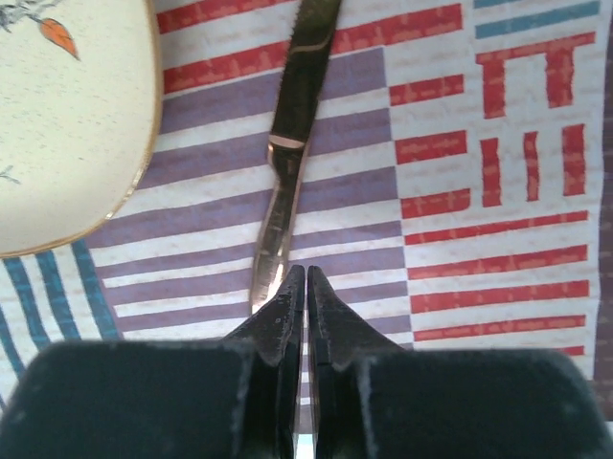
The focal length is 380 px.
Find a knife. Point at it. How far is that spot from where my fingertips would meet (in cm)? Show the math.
Where the fingertips would meet: pixel (304, 271), depth ≈ 14.9 cm
Knife: pixel (316, 19), depth ≈ 16.0 cm
Ahead = object depth - fingertip depth = 16.0 - 14.9 = 1.1 cm
Right of the fingertips ≈ 0.5 cm
Down from the fingertips ≈ -10.7 cm
Total distance = √(ahead² + right² + down²) = √(1.1² + 0.5² + (-10.7)²) = 10.8 cm
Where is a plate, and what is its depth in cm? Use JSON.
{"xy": [81, 78], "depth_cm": 16.9}
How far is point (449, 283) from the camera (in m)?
0.187
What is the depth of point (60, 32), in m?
0.165
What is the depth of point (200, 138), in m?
0.180
